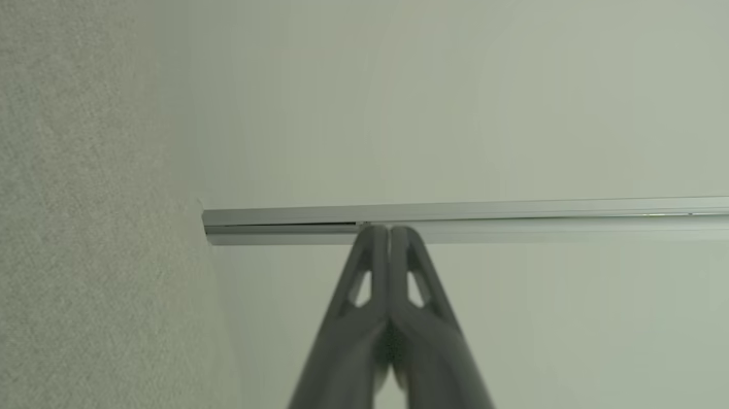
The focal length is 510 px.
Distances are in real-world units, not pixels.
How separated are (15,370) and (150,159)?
16.6 centimetres

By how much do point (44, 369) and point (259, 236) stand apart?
1.900 feet

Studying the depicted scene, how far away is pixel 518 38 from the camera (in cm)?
63.8

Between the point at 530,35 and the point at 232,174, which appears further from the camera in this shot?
the point at 232,174

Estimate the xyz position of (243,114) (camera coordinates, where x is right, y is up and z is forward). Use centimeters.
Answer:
(-16.4, 12.6, 71.6)

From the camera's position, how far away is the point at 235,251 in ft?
2.70

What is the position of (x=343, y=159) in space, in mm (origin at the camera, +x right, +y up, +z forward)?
(-27, 67, 735)

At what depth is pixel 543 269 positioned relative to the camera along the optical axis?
30.71 inches

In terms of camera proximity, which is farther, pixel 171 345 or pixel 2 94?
pixel 171 345

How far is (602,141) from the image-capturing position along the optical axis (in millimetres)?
684

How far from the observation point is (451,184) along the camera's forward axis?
74.0 centimetres

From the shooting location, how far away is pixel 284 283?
841mm

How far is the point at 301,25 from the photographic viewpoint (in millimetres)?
658

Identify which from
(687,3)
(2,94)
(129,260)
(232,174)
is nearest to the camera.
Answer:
(2,94)

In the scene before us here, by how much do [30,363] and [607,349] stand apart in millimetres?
836

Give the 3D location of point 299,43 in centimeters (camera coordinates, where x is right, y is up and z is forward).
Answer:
(-8.2, 21.2, 66.8)

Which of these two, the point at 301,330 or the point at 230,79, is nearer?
the point at 230,79

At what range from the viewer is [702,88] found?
0.63 metres

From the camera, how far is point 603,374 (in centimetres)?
84.6

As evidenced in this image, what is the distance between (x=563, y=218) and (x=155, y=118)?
59.4 centimetres

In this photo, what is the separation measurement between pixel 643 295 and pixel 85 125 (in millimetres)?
798

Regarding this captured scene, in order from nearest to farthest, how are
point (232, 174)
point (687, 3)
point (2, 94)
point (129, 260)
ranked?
1. point (2, 94)
2. point (129, 260)
3. point (687, 3)
4. point (232, 174)

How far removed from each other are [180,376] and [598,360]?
0.72 m
